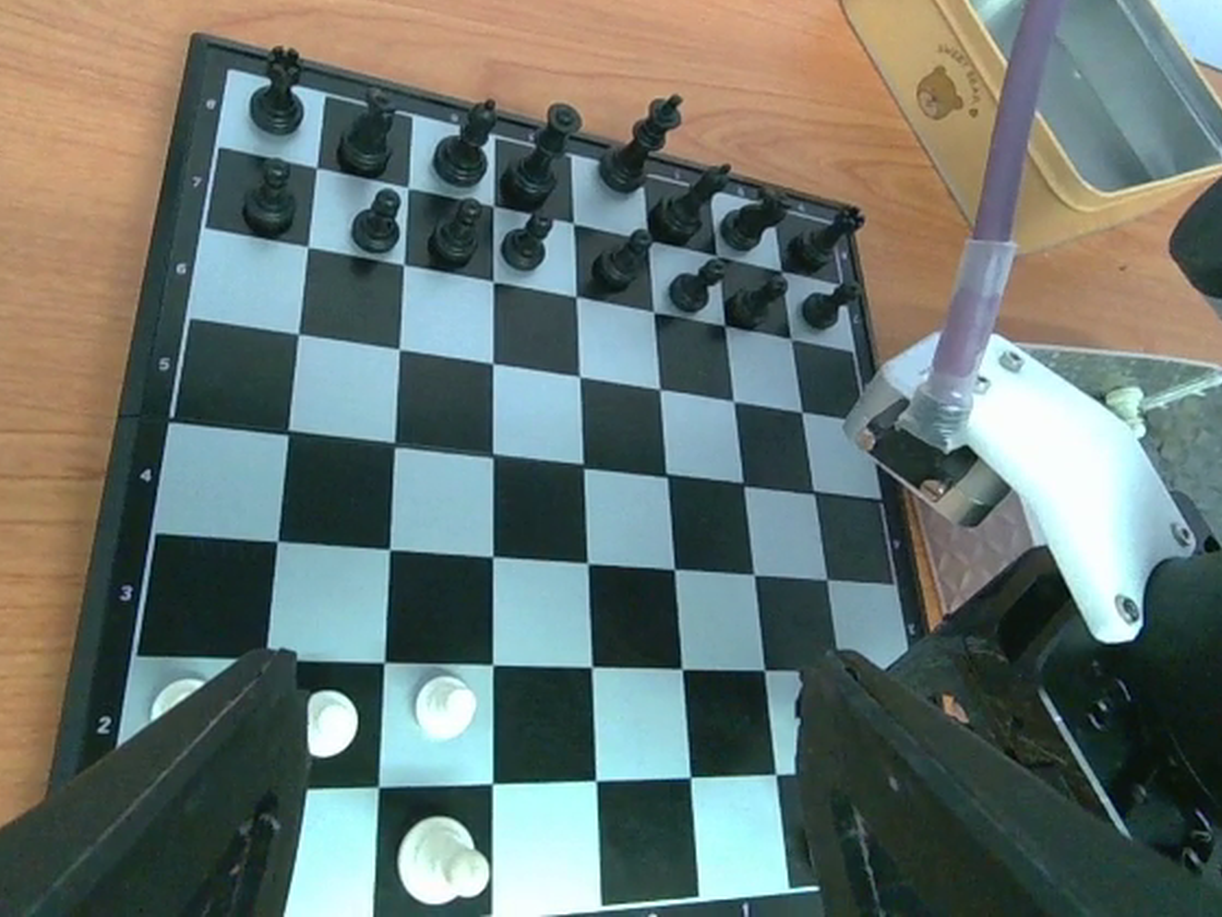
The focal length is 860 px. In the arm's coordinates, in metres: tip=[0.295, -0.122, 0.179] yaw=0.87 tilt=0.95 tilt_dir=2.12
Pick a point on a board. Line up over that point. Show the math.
Board: pixel (391, 468)
Spot straight below the gripper: (328, 761)
Offset right in the image ≈ 0.011 m
Offset up in the image ≈ 0.081 m
Image right, in the arm's axes = (cos(yaw), sin(yaw)) = (cos(0.87), sin(0.87)) = (0.645, 0.764)
Image up, in the arm's axes = (-sin(yaw), cos(yaw)) = (-0.764, 0.645)
Move = offset right × image right + offset up × image up = 0.011 × (0.645, 0.764) + 0.081 × (-0.764, 0.645) = (-0.055, 0.061) m
Goal = tip + move = (0.295, -0.122) + (-0.055, 0.061) = (0.240, -0.061) m
Distance to move = √((-0.055)² + 0.061²) = 0.082 m
Already lined up (within 0.02 m)? 0.082 ≥ 0.02, so no
